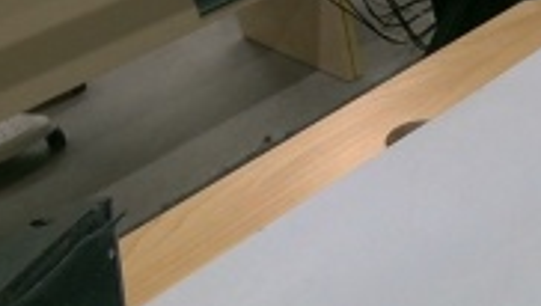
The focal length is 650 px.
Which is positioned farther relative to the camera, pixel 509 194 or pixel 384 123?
pixel 384 123

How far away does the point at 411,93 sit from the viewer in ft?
1.720

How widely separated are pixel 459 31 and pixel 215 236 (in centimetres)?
125.0

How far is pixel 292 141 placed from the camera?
20.04 inches

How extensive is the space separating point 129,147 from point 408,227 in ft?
5.002

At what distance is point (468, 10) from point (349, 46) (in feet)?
1.224

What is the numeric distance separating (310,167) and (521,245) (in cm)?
18.1

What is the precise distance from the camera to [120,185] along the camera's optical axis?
5.508 feet

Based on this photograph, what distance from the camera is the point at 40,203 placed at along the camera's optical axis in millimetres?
1702

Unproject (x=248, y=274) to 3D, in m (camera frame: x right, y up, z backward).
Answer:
(-0.012, -0.070, -0.369)

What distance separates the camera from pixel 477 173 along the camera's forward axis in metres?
0.391

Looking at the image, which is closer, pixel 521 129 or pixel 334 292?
pixel 334 292

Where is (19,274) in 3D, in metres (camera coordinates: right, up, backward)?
(-0.027, -0.014, -0.074)

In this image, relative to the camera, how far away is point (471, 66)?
0.536 metres

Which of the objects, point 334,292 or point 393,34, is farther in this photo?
point 393,34

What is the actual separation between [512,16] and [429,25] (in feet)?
4.426

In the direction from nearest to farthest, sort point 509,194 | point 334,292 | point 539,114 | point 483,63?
point 334,292 → point 509,194 → point 539,114 → point 483,63

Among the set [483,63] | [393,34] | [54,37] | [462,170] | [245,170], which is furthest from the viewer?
[393,34]

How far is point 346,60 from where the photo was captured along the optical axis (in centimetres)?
180.8

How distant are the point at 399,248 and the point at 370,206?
0.138 ft

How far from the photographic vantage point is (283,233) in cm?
39.1

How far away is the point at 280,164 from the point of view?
48.9cm

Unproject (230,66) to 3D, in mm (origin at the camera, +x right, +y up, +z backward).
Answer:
(-117, 268, -2061)
